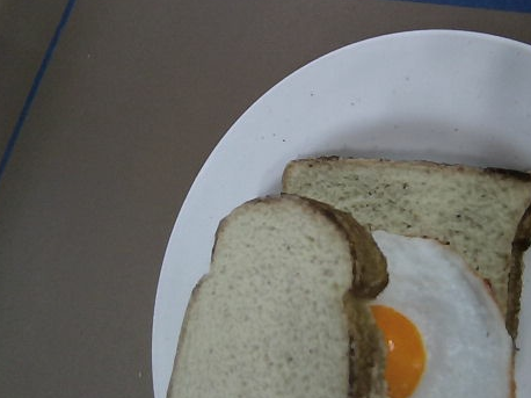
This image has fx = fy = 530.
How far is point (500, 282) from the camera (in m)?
0.186
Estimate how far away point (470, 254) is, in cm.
19.4
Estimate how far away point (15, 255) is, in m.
0.420
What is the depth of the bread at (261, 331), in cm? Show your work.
True span ≈ 5.9 cm
Opposite edges: (181, 331), (378, 333)
Apparent span = √((378 - 181)² + (333 - 331)²) = 197 px
Depth = focal length · true span / apparent span = 530 · 5.9 / 197 = 15.9 cm
